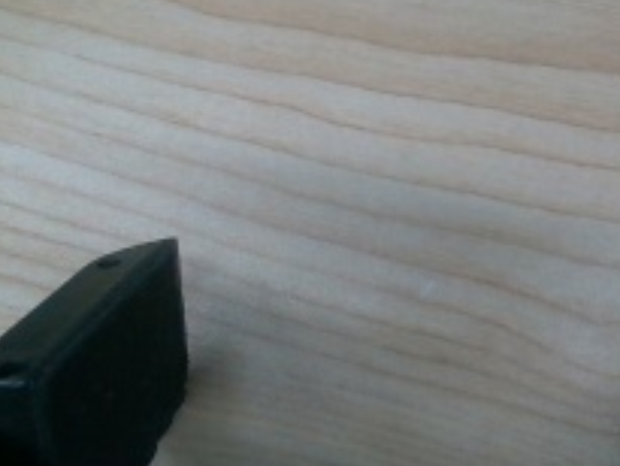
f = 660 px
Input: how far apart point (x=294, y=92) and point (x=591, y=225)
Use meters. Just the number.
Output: 0.061
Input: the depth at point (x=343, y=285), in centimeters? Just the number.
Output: 10.8
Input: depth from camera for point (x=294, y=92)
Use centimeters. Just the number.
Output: 12.9
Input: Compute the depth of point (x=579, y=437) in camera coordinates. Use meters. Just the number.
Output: 0.092
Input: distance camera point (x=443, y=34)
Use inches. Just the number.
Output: 5.2
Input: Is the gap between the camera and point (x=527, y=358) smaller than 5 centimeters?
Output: nope
